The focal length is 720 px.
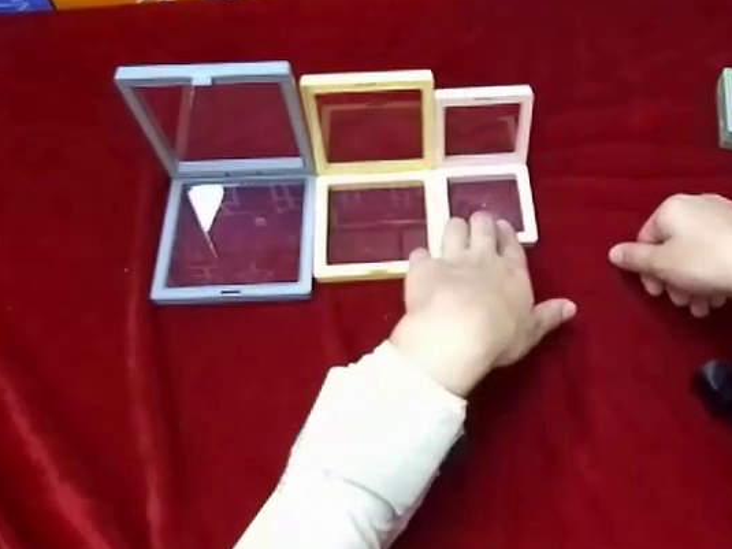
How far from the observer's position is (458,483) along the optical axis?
0.432 meters

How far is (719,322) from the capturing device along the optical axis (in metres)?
0.463

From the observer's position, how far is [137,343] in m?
0.497

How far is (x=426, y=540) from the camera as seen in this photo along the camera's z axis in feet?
1.362

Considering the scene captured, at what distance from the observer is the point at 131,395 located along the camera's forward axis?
478mm

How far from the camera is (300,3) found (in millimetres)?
679

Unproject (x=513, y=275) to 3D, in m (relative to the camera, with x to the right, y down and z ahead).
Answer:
(0.087, 0.001, 0.420)

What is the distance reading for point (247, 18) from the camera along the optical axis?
0.669 meters

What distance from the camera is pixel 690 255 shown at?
42.0cm

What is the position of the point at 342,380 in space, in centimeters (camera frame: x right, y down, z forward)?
(-1.2, 5.5, 37.7)

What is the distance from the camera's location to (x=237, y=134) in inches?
24.08
